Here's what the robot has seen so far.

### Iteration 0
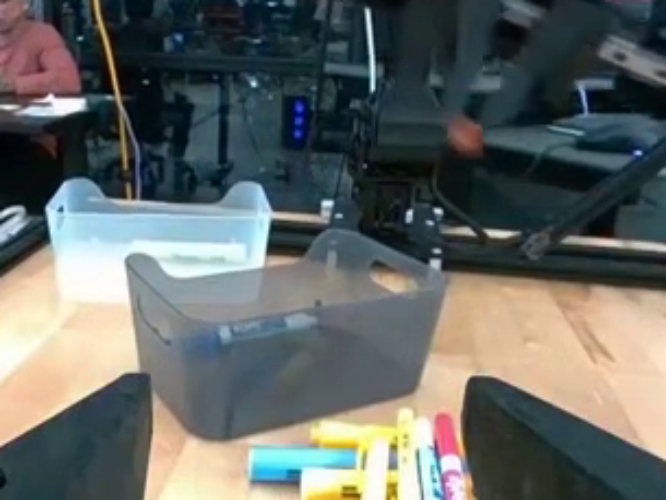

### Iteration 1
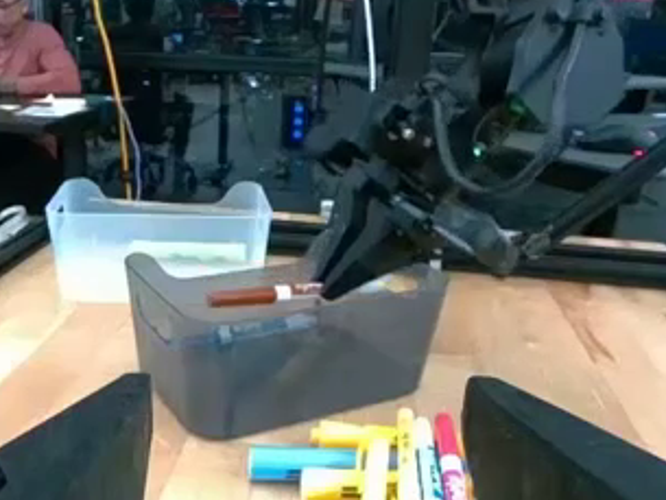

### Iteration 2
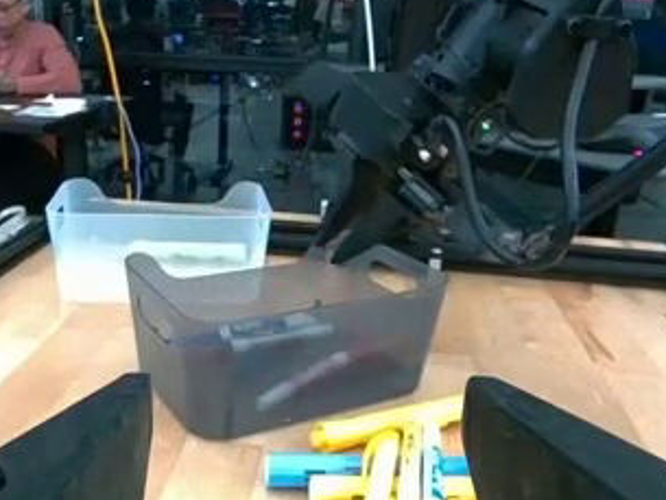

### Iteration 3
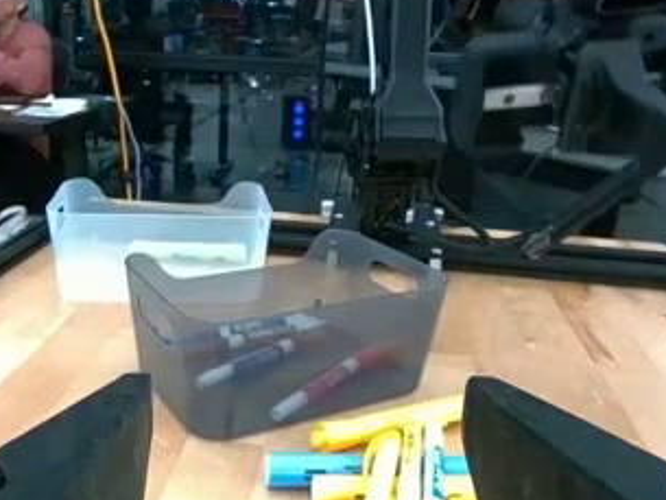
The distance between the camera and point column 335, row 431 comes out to 0.41 meters.
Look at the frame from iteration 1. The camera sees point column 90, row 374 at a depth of 0.48 meters.
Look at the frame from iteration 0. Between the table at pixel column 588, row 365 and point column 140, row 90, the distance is 3.15 meters.
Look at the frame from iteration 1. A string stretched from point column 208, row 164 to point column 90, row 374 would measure 3.24 meters.
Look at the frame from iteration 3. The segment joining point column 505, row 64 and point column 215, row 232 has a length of 0.32 meters.
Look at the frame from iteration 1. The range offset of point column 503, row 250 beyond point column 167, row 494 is 0.07 meters.
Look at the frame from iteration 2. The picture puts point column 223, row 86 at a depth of 3.57 meters.
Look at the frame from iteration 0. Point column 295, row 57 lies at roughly 3.42 meters from the camera.
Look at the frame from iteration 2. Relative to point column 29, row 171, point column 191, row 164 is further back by 1.11 meters.
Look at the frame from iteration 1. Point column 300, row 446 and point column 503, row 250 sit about 0.17 meters from each other.
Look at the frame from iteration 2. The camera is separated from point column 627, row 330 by 0.66 meters.
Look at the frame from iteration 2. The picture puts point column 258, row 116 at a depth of 3.65 meters.
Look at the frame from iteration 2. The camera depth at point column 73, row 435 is 0.08 meters.
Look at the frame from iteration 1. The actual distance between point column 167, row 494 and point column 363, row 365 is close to 0.15 meters.
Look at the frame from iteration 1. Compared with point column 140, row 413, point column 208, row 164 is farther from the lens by 3.55 meters.
